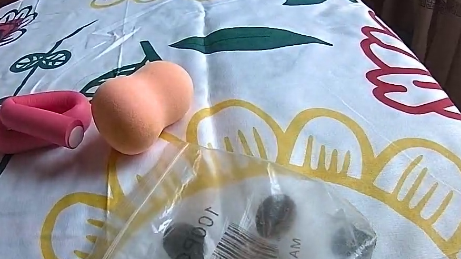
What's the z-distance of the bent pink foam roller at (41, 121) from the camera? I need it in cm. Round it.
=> The camera is 15 cm from the bent pink foam roller at (41, 121).
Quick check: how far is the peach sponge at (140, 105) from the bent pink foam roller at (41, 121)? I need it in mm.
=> The distance is about 58 mm.
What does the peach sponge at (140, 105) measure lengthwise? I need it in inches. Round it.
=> Roughly 2 in.
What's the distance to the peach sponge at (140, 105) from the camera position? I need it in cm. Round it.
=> 14 cm, roughly.
